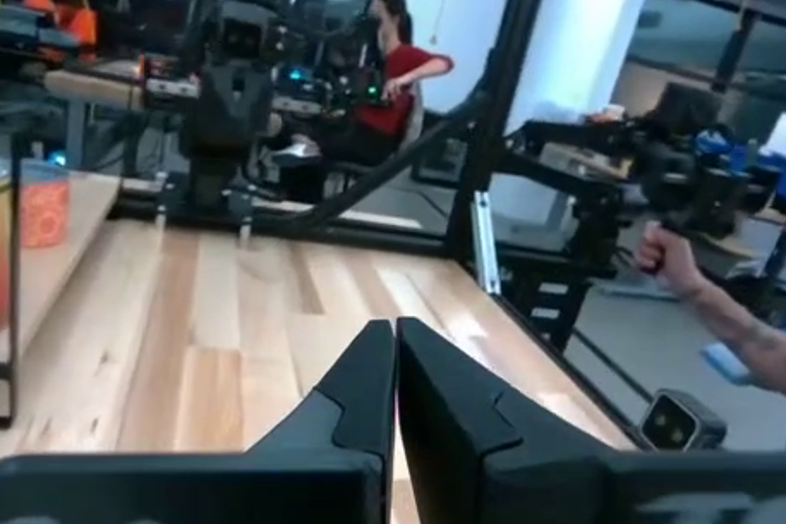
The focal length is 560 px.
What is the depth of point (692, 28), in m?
4.388
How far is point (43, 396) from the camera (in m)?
0.370
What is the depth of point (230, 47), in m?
0.559
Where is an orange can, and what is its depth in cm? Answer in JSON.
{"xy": [45, 179], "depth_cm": 46.3}
